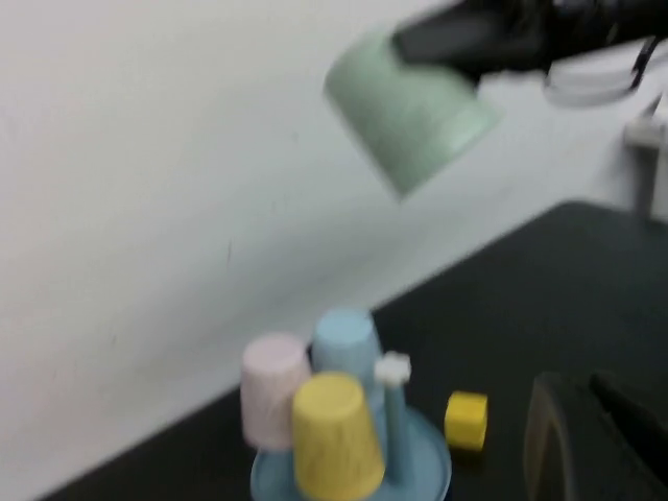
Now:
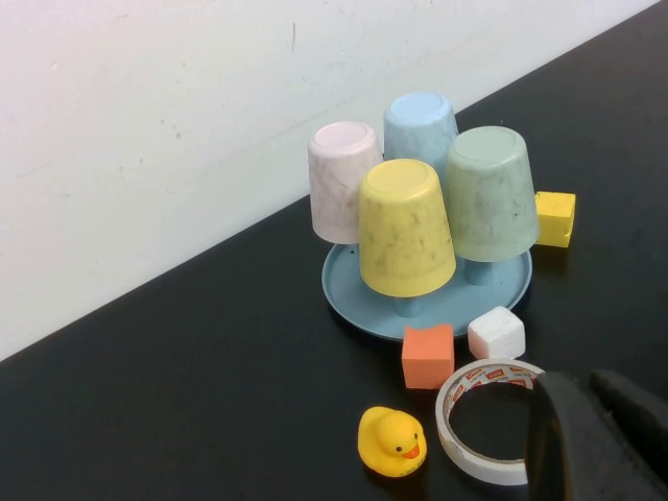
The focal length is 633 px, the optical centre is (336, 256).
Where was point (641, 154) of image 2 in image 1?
[543, 356]
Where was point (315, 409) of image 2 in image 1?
out of view
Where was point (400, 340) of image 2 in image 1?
out of view
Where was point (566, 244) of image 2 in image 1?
[480, 448]
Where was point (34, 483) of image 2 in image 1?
out of view
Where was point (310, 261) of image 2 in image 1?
[236, 465]
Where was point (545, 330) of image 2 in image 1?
out of view
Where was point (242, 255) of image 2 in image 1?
[167, 457]
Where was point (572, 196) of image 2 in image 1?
[484, 400]
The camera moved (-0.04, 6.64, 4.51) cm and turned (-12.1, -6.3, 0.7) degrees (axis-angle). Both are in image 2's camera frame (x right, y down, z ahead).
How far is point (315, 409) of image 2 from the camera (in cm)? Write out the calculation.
Match in image 1: out of view, so can't triangulate
Estimated depth: about 49.1 cm
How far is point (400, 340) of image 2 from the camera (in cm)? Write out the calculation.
Match in image 1: out of view, so can't triangulate
Estimated depth: about 52.8 cm
